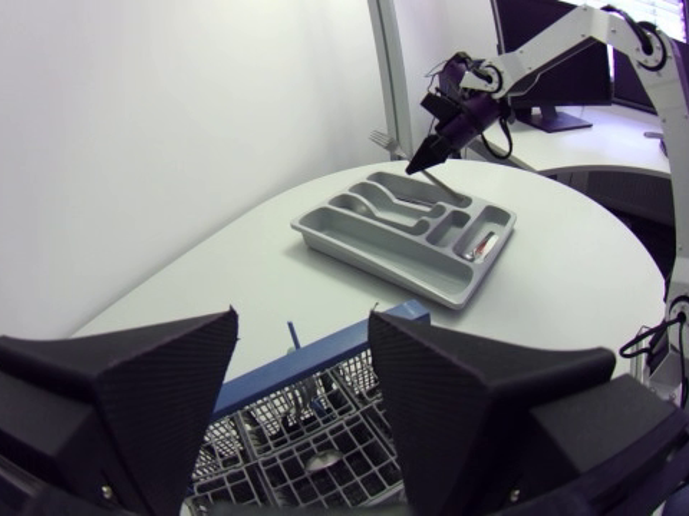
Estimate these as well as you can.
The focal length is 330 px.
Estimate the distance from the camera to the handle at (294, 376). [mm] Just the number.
165
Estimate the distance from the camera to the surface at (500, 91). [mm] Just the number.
401
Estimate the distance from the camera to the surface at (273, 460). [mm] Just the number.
210
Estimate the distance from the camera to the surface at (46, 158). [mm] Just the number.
393
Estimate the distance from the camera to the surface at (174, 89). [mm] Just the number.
572
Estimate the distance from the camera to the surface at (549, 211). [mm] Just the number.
618
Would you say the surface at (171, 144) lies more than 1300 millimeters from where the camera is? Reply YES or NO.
NO
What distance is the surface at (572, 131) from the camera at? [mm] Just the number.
1028
